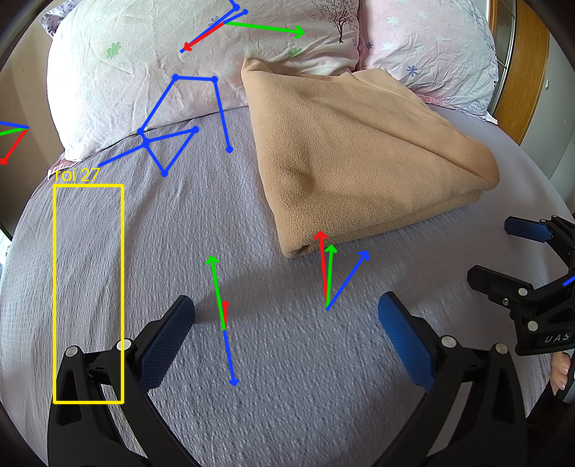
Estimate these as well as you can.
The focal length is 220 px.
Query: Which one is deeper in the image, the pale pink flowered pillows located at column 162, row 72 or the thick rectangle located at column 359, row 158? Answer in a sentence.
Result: The pale pink flowered pillows, it's more distant.
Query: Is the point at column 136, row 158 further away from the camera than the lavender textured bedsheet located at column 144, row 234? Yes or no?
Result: yes
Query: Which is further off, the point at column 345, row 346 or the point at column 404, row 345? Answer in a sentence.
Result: It would be the point at column 345, row 346.
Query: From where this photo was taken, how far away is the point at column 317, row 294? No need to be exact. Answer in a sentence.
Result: Its depth is about 118 mm.
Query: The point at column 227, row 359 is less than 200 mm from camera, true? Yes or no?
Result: yes
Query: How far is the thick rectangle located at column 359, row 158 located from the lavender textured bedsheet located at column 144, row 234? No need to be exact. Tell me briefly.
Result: roughly 162 mm
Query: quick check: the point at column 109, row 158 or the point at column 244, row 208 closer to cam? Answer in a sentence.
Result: The point at column 244, row 208 sits closer.
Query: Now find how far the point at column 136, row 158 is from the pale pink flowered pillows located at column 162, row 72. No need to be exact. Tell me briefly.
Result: Roughly 109 mm in a straight line.
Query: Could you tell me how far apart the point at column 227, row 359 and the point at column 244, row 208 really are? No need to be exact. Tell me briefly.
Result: Just about 101 mm.
